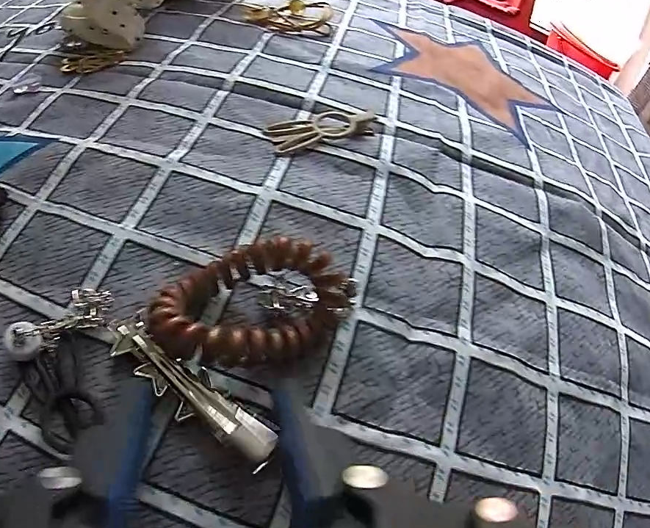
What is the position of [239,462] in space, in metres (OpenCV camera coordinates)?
(-0.021, 0.055, 0.115)

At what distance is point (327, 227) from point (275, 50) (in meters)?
0.15

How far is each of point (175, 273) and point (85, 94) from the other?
0.13 meters

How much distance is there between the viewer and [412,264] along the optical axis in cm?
17.2

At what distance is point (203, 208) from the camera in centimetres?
16.7

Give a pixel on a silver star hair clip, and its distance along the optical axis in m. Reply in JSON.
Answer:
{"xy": [202, 392], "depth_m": 0.118}

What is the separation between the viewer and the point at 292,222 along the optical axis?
17.2 cm

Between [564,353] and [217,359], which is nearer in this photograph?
[217,359]

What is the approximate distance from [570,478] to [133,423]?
0.14m

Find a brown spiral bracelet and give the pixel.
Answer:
(250,308)

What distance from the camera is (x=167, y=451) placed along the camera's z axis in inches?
4.39

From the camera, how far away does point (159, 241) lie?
15.3 cm

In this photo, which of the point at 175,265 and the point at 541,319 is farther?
the point at 541,319

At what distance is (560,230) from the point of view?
0.678 feet

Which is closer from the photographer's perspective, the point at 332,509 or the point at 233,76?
the point at 332,509

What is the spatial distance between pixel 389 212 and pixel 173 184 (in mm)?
88

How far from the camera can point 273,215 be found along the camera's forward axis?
172 mm

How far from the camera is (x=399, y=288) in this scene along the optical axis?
16.3cm

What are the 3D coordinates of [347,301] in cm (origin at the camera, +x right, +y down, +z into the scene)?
(0.7, 1.2, 14.2)
